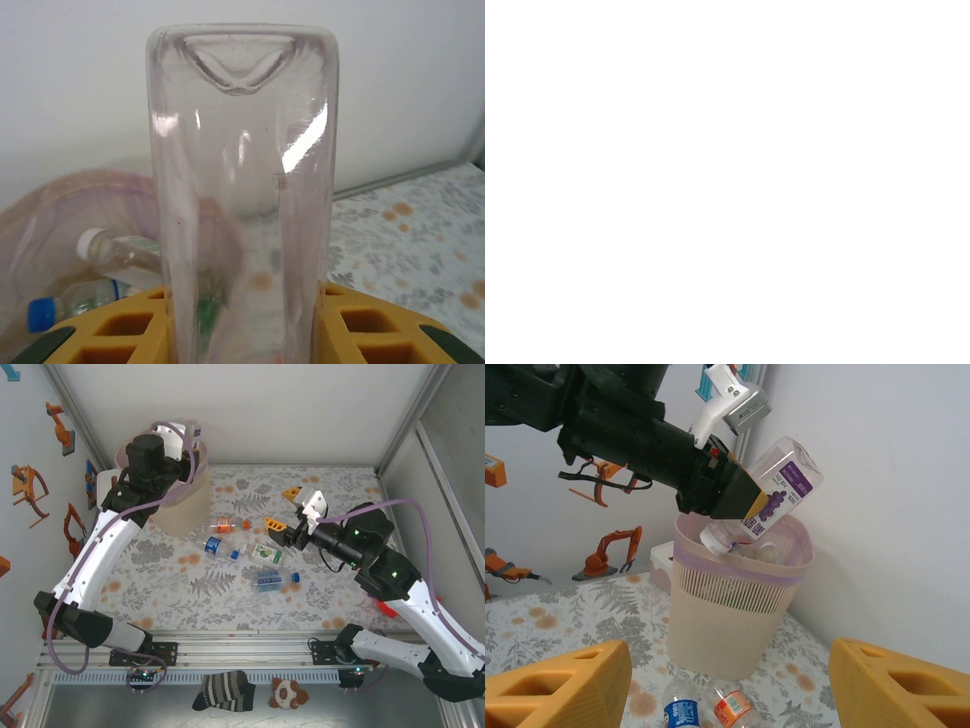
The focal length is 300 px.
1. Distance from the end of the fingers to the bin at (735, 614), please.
approx. 437 millimeters
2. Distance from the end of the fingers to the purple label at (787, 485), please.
approx. 275 millimeters
